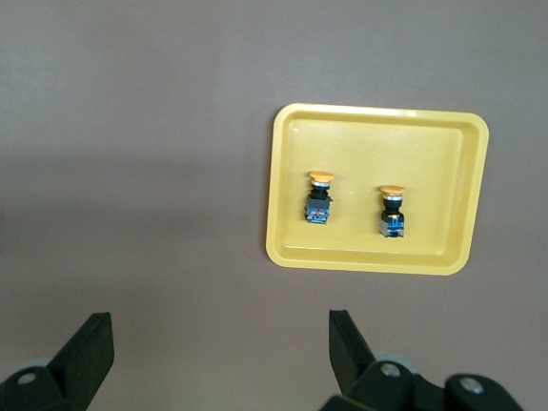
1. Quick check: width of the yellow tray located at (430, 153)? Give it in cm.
Probably around 33.3 centimeters.
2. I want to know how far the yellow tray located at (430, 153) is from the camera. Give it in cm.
Roughly 59.5 centimeters.
